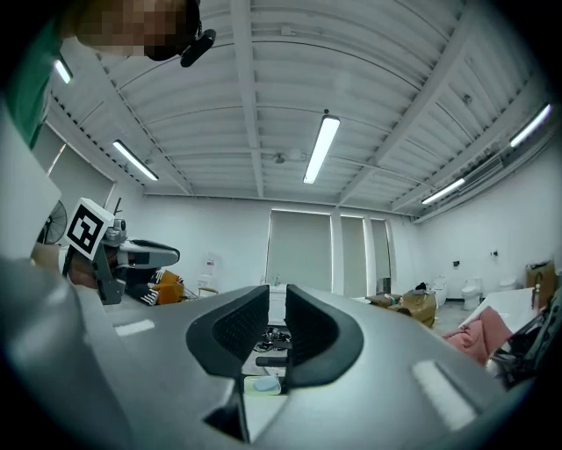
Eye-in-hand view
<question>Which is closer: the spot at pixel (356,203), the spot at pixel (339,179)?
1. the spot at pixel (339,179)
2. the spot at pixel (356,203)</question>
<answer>1.</answer>
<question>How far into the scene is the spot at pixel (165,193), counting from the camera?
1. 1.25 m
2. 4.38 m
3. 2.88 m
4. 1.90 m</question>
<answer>3.</answer>
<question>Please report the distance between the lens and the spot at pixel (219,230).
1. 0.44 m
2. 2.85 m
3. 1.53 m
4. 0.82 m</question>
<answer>2.</answer>
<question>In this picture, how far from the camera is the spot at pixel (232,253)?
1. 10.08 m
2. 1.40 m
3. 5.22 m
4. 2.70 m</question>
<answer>4.</answer>
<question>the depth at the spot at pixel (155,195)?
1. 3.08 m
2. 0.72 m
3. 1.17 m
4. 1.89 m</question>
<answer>1.</answer>
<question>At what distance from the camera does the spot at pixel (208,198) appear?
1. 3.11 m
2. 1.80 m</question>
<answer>1.</answer>
